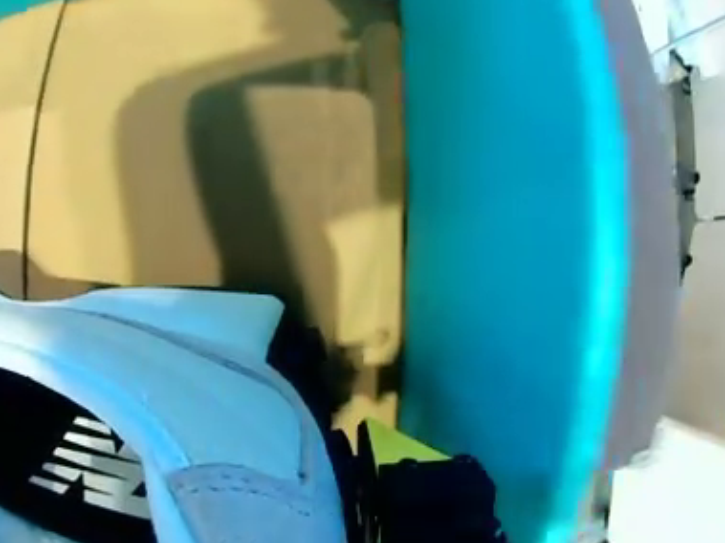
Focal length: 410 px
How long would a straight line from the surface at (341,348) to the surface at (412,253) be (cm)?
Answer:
Around 5.9 cm, point to point.
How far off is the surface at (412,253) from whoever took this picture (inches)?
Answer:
Roughly 7.7 in from the viewpoint.
